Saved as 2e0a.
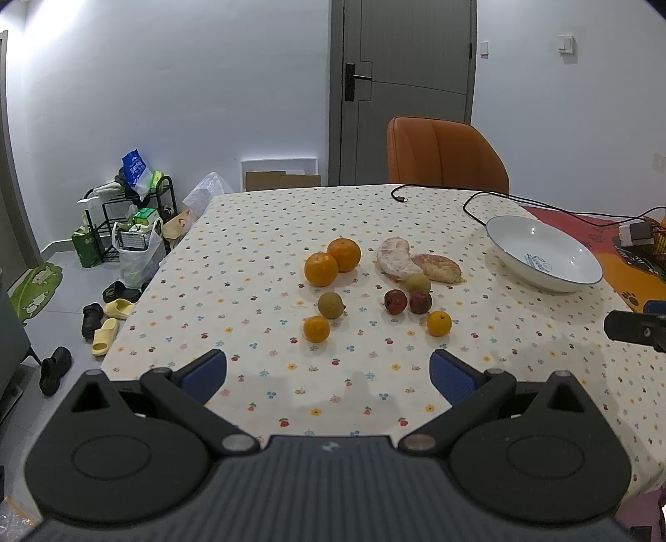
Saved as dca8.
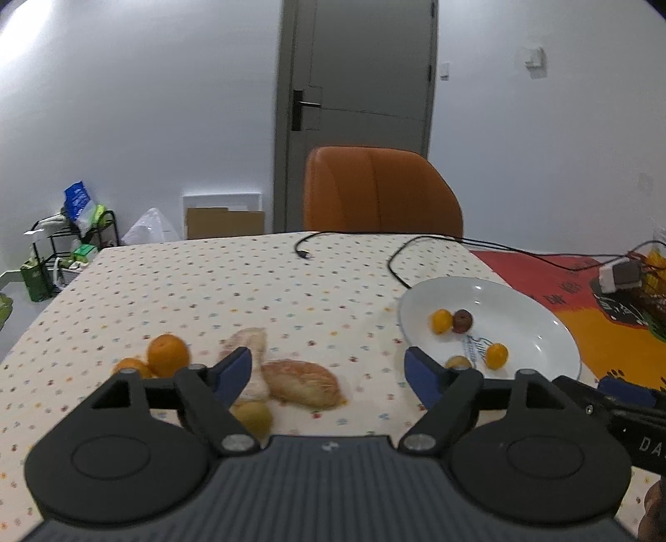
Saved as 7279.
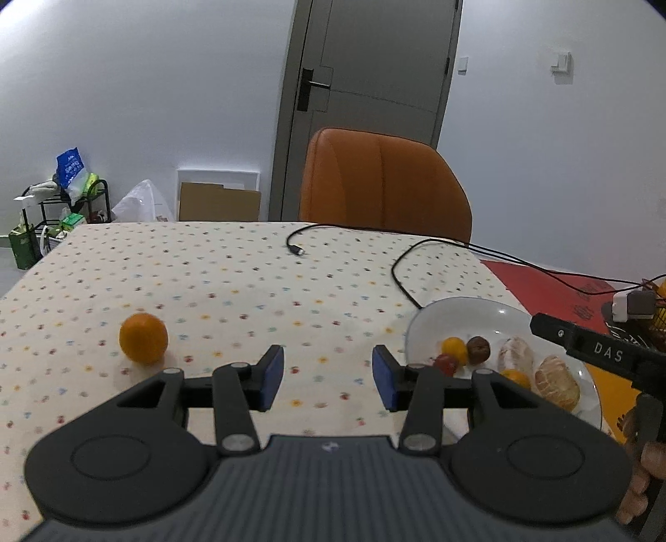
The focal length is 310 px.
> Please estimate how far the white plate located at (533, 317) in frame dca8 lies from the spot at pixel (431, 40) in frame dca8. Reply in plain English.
Looks like 70.4 in.
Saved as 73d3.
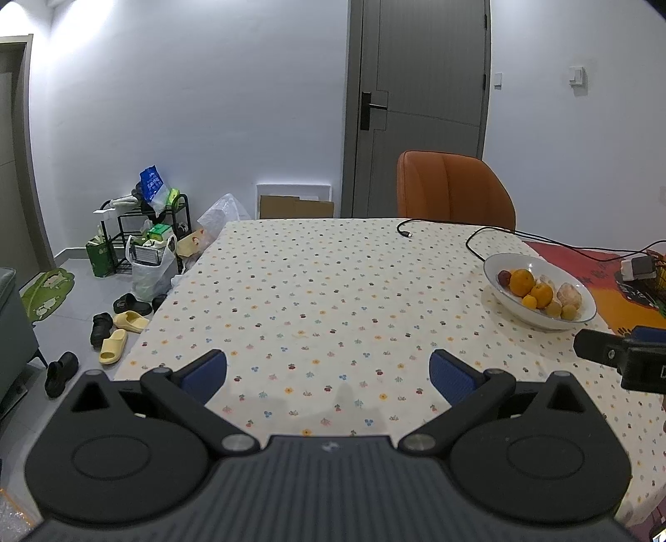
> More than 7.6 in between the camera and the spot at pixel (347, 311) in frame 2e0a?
yes
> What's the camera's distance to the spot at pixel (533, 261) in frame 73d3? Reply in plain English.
Approximately 18.8 in.
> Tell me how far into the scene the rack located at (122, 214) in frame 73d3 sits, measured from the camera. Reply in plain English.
It's 65.5 in away.
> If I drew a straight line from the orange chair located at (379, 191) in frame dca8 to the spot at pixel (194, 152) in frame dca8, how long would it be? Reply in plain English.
About 47.7 in.
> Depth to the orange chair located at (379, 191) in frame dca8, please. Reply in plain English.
The orange chair located at (379, 191) in frame dca8 sits about 29.4 in away.
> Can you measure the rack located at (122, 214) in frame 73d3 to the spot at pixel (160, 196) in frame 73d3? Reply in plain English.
I'd say 13.0 in.
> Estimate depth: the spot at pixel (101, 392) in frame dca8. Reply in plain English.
I'd say 2.8 in.
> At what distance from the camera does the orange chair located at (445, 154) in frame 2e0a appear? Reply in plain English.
The camera is 32.5 in from the orange chair located at (445, 154) in frame 2e0a.
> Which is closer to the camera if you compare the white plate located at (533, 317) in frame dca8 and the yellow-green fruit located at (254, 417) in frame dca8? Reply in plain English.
The yellow-green fruit, I think.
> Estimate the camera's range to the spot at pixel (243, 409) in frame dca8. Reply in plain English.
Close to 7.9 in.
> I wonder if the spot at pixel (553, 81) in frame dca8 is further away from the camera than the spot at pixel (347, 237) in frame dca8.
yes
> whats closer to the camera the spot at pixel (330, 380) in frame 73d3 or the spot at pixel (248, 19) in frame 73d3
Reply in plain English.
That would be the spot at pixel (330, 380) in frame 73d3.
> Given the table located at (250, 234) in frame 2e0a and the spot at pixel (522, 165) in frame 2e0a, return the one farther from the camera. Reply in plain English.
The spot at pixel (522, 165) in frame 2e0a is more distant.
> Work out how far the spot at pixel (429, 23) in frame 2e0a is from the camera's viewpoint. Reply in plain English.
Maybe 50.4 in.
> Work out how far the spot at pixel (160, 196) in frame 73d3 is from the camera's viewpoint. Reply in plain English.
Approximately 64.5 in.
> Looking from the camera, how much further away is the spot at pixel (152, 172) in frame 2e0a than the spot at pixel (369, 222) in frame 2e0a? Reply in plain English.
Roughly 44.7 in farther from the camera.
